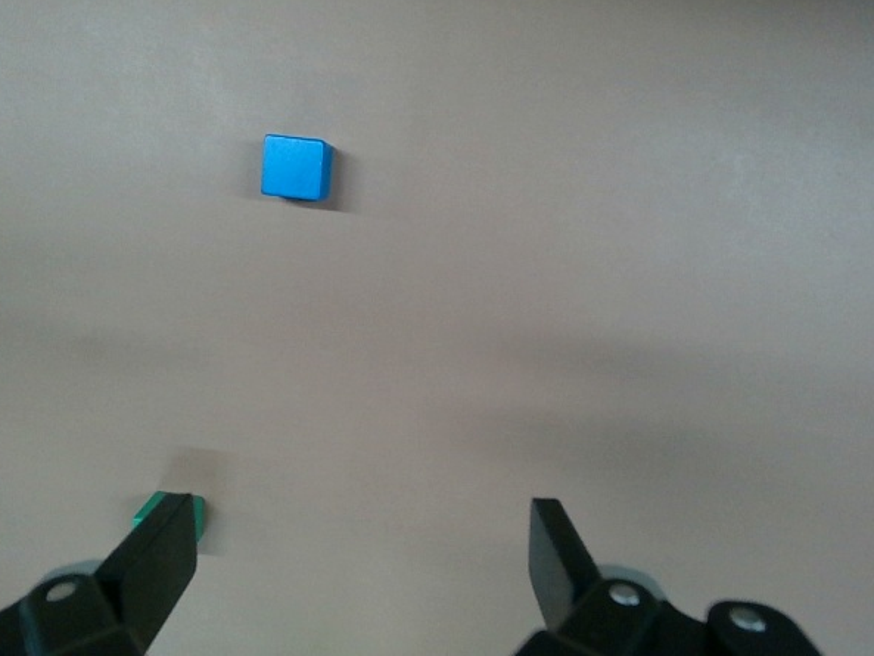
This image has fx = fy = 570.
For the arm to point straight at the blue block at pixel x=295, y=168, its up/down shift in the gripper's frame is 135mm up.
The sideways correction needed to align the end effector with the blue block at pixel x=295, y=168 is 77mm to the left.
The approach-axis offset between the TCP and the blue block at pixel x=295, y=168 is 321mm.
